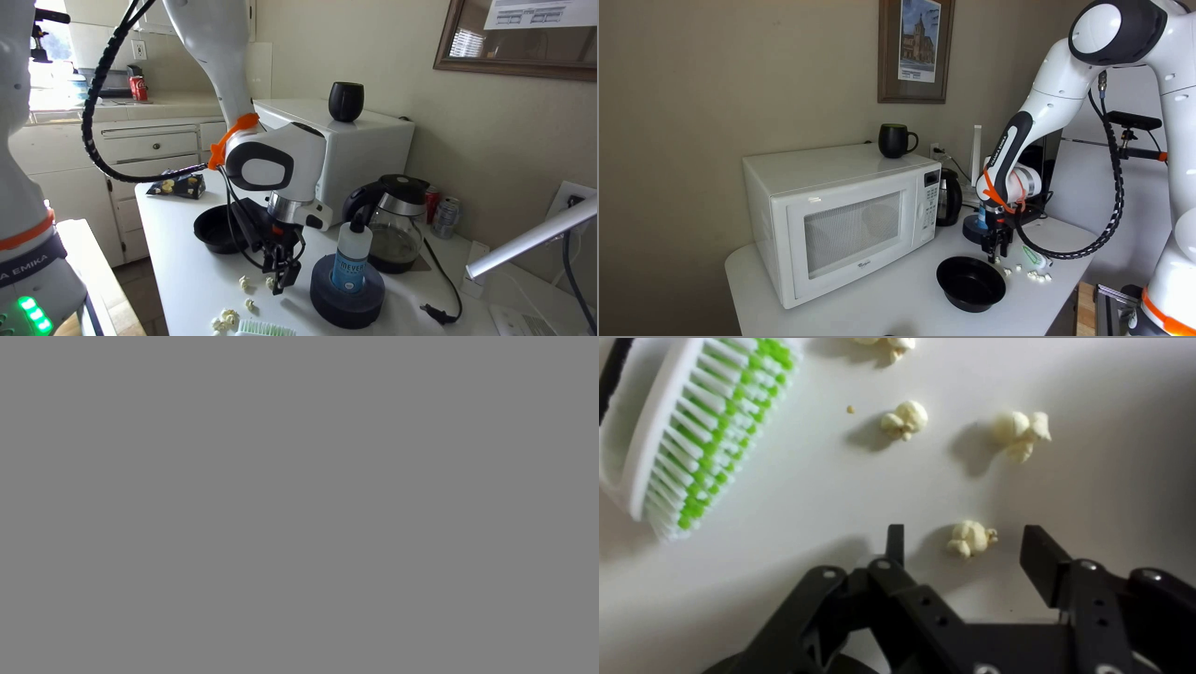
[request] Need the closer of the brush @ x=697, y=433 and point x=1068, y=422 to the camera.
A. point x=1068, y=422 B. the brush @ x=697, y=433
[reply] B
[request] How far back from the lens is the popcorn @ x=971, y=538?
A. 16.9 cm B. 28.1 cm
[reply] A
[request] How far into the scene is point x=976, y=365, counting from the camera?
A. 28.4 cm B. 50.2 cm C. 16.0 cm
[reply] C
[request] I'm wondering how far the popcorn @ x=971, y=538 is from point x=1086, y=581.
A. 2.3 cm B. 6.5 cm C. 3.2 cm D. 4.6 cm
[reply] B
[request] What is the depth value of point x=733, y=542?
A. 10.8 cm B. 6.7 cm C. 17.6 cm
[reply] C
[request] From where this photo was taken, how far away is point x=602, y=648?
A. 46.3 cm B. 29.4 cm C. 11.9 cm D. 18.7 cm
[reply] D
